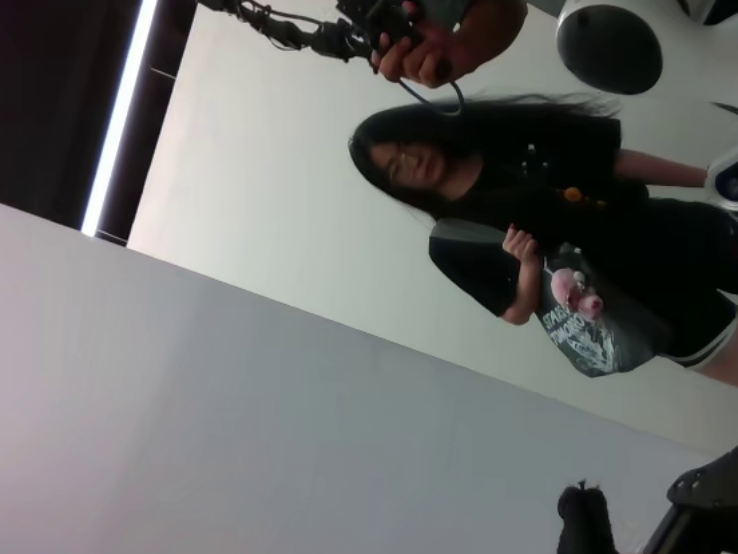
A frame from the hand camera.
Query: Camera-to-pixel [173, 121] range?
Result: About 9.2 ft.
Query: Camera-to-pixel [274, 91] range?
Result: About 8.9 ft.
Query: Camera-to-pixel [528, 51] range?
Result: About 8.3 ft.
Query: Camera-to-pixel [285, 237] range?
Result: About 8.7 ft.
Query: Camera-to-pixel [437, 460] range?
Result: About 2.7 ft.
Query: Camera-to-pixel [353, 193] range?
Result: About 8.5 ft.
